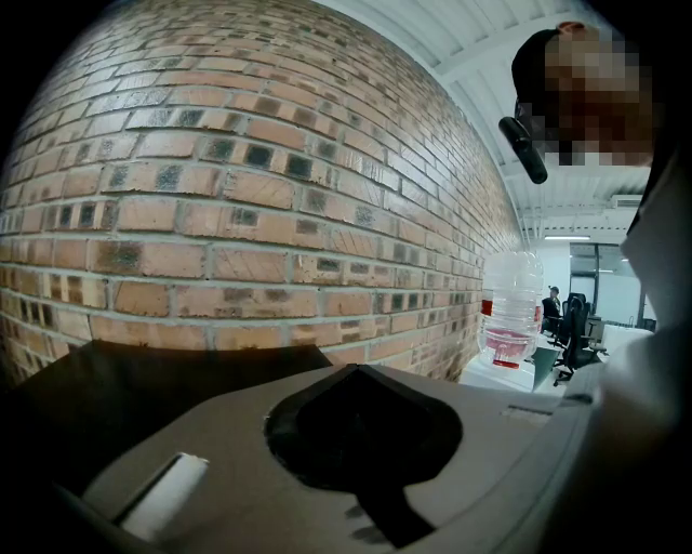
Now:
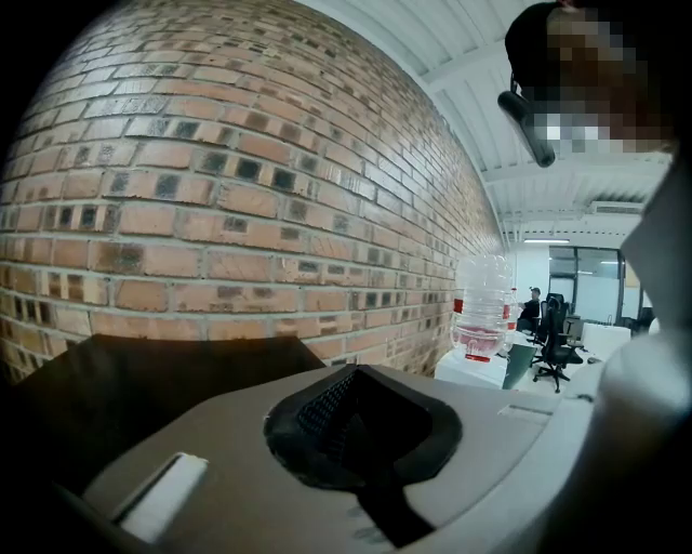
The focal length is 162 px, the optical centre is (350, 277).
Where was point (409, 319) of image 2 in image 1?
[435, 323]
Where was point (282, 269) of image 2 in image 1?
[299, 268]
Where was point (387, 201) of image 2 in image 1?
[412, 193]
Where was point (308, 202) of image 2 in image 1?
[327, 192]
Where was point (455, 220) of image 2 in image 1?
[479, 215]
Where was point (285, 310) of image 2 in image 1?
[303, 314]
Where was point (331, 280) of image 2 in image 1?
[354, 280]
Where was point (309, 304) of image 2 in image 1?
[330, 308]
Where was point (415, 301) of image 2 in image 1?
[442, 302]
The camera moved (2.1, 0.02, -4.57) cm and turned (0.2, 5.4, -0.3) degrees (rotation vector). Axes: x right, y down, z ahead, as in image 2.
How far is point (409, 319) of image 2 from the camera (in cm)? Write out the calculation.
In image 1: (435, 323)
Lens distortion: too large to triangulate
Depth by eye ≈ 58.9 cm
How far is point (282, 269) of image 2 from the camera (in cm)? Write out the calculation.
In image 1: (299, 268)
Lens distortion: small
With the camera's turn undone = (299, 268) rotated by (-0.2, -5.4, 0.3) degrees = (282, 268)
Parallax in y = 268 - 269 = -1 px, too small to triangulate
Depth by eye ≈ 30.7 cm
